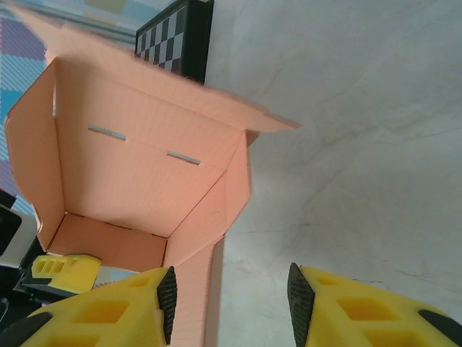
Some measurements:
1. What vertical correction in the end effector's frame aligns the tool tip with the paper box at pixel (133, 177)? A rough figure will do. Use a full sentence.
In gripper coordinates, the vertical correction needed to align with the paper box at pixel (133, 177) is 2 cm down.
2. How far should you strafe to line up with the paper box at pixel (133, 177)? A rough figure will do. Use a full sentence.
With respect to the gripper tips, the lateral displacement of the paper box is 7 cm left.
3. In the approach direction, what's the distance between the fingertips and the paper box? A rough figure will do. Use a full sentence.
The paper box lies ahead of the gripper tips, along the gripper axis, by 12 cm.
